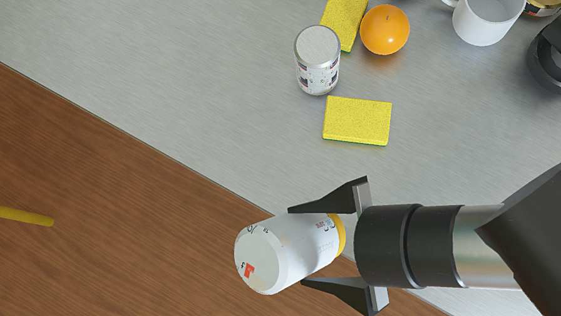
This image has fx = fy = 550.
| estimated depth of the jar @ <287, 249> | 51.0 cm |
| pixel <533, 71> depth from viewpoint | 84.1 cm |
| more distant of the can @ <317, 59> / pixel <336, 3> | Pixel <336, 3> |
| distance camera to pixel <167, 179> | 158.1 cm |
